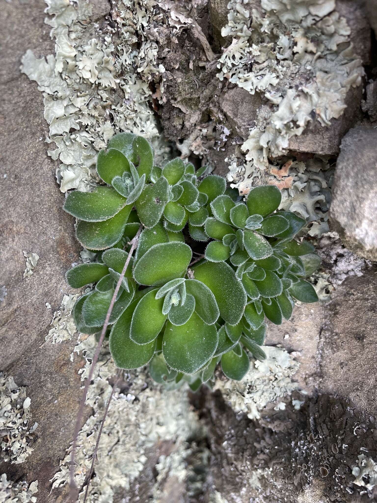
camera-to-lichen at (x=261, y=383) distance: 7 inches.
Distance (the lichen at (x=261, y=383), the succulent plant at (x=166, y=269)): 3 inches.
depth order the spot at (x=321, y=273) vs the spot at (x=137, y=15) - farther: The spot at (x=321, y=273).
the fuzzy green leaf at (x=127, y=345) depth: 6 inches.
